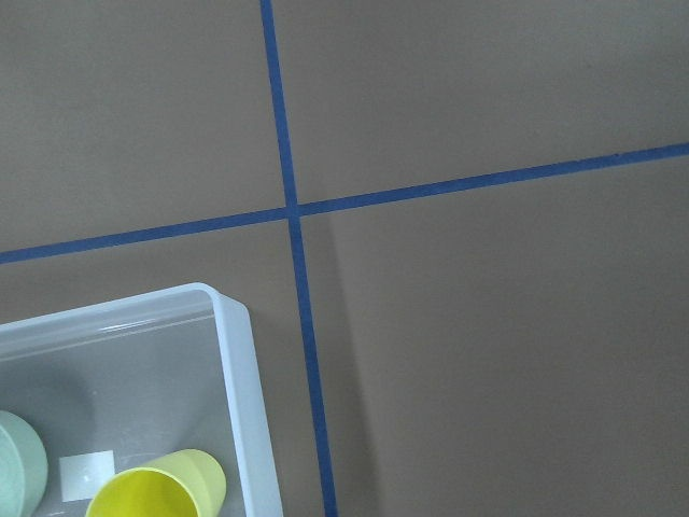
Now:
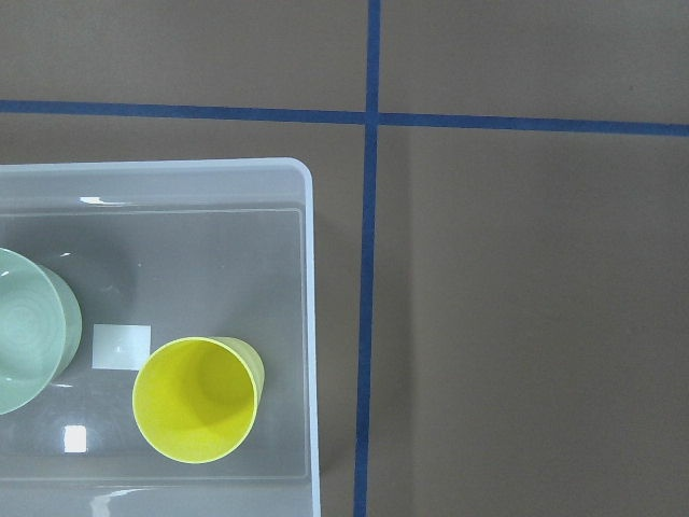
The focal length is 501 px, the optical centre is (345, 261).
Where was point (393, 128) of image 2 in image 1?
[314, 217]
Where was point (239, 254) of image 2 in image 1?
[187, 365]
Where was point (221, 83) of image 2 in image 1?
[147, 205]
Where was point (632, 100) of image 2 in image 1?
[538, 147]
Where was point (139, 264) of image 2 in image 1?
[94, 391]
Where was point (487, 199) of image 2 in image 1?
[416, 269]
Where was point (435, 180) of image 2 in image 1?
[362, 259]
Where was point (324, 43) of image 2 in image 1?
[236, 150]
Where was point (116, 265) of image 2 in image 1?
[73, 396]
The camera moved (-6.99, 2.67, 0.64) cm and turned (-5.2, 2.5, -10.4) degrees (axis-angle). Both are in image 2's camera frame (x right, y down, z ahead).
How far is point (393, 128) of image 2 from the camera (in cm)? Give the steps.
Same point in image 1: (314, 217)
Lens distortion: small
Without the rotation = (314, 217) rotated by (5.2, -2.5, 10.4) degrees = (304, 164)
Shift in x = 304 - 393 = -89 px
Pixels from centre = 304 - 345 = -41 px
Depth = (focal length × move right - pixels from centre × move ahead) / shift = (501 × (-6.99) - (-41) × 0.64) / (-89) = (-3501.99 - (-26.24)) / (-89) = -3475.75 / (-89) = 39.1 cm
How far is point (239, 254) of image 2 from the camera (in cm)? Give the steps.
Same point in image 1: (187, 365)
Lens distortion: small
Without the rotation = (187, 365) rotated by (5.2, -2.5, 10.4) degrees = (153, 288)
Shift in x = 153 - 239 = -86 px
Pixels from centre = 153 - 345 = -192 px
Depth = (focal length × move right - pixels from centre × move ahead) / shift = (501 × (-6.99) - (-192) × 0.64) / (-86) = (-3501.99 - (-122.88)) / (-86) = -3379.11 / (-86) = 39.3 cm
